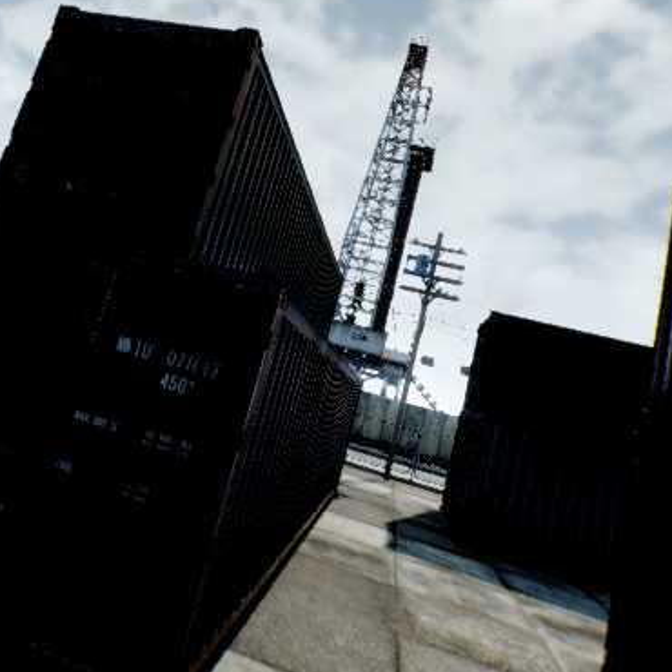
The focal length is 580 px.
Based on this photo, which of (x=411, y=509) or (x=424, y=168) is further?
(x=424, y=168)

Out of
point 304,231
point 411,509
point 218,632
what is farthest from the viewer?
point 411,509

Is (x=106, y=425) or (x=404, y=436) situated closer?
(x=106, y=425)

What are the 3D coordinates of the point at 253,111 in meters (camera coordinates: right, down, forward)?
(-1.02, -2.76, 6.79)

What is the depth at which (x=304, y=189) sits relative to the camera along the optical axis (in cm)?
1040

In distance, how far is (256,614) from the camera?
6.37m

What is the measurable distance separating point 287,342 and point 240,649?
278 cm

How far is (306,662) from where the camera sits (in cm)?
567

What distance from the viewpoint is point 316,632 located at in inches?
253

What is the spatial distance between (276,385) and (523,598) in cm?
792

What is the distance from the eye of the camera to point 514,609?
9.93 meters

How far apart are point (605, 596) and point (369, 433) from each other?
1043 inches

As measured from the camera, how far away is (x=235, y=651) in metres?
5.41

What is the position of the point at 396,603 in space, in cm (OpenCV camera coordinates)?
(74, 346, 827)

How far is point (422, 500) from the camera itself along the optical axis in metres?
20.2

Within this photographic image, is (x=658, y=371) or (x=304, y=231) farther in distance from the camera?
(x=304, y=231)

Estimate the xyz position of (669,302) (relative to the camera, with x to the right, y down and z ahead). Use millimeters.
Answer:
(3998, -460, 7526)

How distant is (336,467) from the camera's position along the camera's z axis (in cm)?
1457

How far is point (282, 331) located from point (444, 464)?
3572 cm

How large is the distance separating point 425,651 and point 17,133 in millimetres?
7435

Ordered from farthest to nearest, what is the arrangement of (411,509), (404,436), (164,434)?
(404,436)
(411,509)
(164,434)

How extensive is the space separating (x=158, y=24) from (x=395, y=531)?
36.1 ft

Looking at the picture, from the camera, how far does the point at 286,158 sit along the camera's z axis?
8.72m
